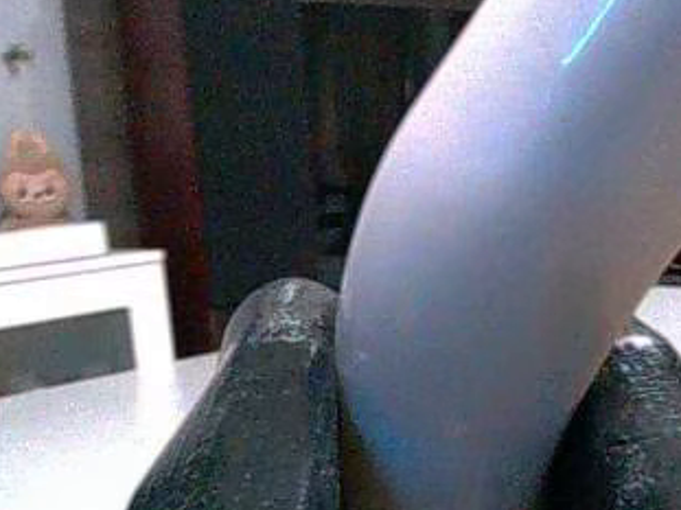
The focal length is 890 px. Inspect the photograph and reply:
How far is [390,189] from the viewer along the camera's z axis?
0.068m

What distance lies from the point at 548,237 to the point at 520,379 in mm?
12

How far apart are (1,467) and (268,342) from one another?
0.902 meters

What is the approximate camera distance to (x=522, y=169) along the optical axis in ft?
0.202

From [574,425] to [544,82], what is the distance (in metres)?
0.029

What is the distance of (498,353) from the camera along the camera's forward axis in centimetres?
6.6

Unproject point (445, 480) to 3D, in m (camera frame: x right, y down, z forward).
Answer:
(0.009, 0.018, 0.072)

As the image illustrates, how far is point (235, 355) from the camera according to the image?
75 mm

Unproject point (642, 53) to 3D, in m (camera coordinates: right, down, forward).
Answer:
(0.021, -0.014, 0.060)

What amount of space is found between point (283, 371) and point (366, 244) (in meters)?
0.012

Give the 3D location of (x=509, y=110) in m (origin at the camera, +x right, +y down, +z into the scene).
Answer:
(0.012, -0.010, 0.062)

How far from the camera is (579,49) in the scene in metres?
0.060

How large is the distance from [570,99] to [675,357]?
0.027 metres

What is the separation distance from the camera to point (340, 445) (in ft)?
0.249

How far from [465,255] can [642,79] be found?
1.7cm

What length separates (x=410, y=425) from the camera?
70mm

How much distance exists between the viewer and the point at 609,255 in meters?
0.064

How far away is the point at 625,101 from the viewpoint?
60 millimetres
